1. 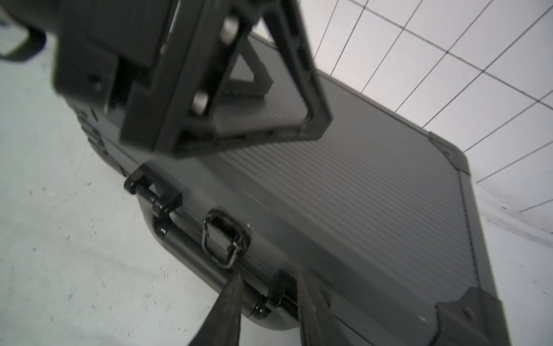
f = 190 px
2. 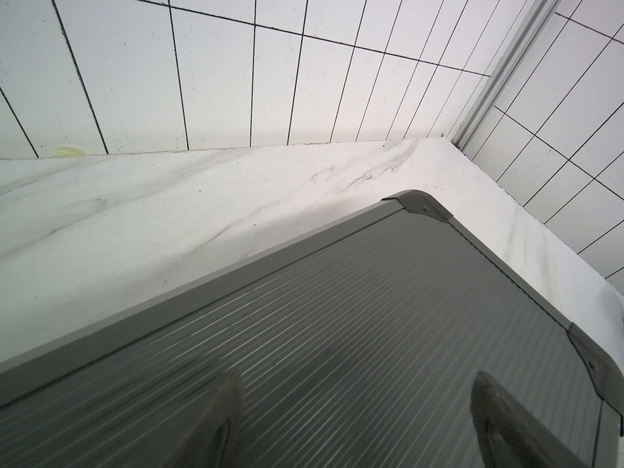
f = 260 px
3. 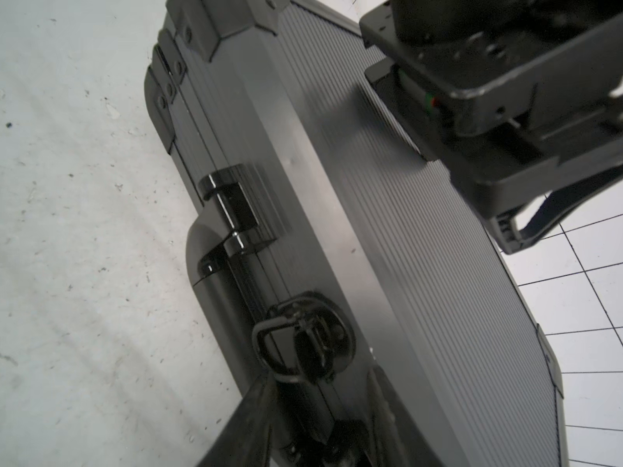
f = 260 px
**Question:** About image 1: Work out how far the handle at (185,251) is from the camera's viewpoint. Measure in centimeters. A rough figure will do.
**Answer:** 15

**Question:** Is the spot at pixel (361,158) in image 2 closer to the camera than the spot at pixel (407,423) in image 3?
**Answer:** no

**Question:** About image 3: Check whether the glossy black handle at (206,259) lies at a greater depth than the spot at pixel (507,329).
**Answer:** no

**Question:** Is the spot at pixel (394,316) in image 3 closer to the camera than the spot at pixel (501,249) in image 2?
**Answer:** yes

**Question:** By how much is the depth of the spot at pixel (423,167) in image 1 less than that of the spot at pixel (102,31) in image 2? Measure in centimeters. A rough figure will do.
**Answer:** 8

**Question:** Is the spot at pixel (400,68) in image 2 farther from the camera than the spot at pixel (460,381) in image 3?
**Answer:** yes

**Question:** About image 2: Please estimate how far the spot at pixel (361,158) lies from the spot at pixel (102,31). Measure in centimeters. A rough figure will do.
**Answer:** 31

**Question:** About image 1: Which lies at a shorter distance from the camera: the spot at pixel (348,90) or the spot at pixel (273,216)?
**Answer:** spot at pixel (273,216)

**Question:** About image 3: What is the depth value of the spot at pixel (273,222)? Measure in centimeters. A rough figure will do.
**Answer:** 11

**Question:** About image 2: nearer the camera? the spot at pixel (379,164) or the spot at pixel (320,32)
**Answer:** spot at pixel (320,32)

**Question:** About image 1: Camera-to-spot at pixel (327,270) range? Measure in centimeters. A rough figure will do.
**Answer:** 11

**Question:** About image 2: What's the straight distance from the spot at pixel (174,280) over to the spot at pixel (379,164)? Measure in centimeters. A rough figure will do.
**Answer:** 33

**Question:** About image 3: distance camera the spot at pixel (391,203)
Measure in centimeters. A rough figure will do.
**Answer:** 13

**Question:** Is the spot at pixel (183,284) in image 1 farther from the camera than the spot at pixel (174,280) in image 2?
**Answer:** no

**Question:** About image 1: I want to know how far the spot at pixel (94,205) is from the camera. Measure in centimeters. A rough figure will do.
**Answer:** 18

